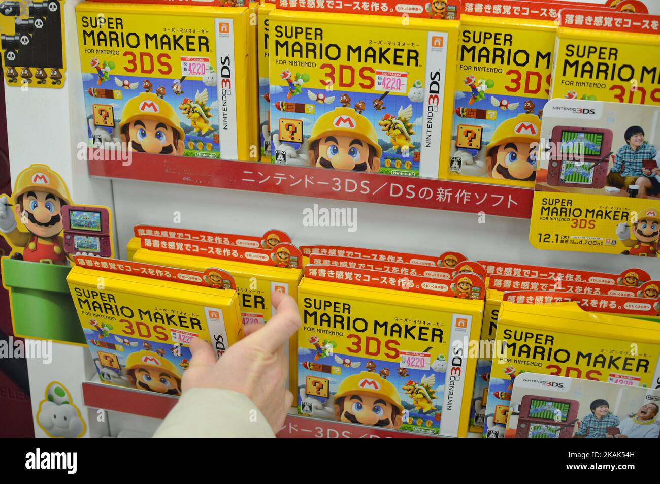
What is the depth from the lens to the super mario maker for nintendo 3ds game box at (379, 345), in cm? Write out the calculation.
Edges: (297, 342), (476, 366)
Real span across the line of sight ~ 14.7 cm
Span in pixels = sqrt((476 - 297)**2 + (366 - 342)**2) = 181 px
Focal length ~ 700 px
Depth = focal length * real span / span in pixels = 700 * 14.7 / 181 = 56.9 cm
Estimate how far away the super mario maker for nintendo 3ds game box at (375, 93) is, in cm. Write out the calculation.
Edges: (269, 89), (454, 89)
Real span across the line of sight ~ 14.1 cm
Span in pixels = 454 - 269 = 185 px
Depth = focal length * real span / span in pixels = 700 * 14.1 / 185 = 53.4 cm
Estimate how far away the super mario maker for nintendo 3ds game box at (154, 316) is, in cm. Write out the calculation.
Edges: (79, 321), (242, 321)
Real span across the line of sight ~ 13.6 cm
Span in pixels = 242 - 79 = 163 px
Depth = focal length * real span / span in pixels = 700 * 13.6 / 163 = 58.4 cm
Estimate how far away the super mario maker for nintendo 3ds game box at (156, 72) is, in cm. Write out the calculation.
Edges: (81, 78), (257, 78)
Real span across the line of sight ~ 14.2 cm
Span in pixels = 257 - 81 = 176 px
Depth = focal length * real span / span in pixels = 700 * 14.2 / 176 = 56.5 cm
